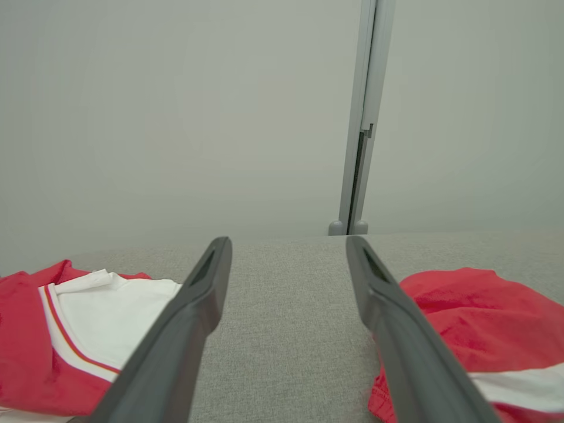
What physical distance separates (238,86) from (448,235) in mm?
529

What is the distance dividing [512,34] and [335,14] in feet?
1.383

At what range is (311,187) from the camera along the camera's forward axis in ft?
2.522

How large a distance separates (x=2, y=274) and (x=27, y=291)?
2.530 feet

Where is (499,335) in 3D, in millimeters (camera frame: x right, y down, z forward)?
(161, 92, 198)

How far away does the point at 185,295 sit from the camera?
0.256 feet

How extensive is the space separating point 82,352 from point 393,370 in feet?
0.922

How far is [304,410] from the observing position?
0.683ft

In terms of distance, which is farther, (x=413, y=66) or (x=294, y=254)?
(x=413, y=66)

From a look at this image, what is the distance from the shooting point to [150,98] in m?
0.655

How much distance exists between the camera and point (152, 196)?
0.748m

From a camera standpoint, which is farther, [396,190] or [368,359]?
[396,190]

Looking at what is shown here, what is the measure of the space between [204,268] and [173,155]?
68.1 centimetres

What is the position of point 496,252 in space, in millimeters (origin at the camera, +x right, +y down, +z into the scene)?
(326, 63, 416)

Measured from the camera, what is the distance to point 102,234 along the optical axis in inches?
30.77

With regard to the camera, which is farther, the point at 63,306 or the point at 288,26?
the point at 288,26

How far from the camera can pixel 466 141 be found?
738mm

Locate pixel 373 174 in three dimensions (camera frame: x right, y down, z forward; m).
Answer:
(0.246, -0.099, 0.765)

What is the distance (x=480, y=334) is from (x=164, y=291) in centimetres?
29.9

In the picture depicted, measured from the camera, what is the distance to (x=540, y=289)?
1.073 ft

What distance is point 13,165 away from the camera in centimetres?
68.9

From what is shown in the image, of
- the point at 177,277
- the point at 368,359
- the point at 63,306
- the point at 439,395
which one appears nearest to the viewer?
the point at 439,395

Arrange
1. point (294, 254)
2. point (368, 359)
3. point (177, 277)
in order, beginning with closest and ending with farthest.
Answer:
point (368, 359), point (177, 277), point (294, 254)
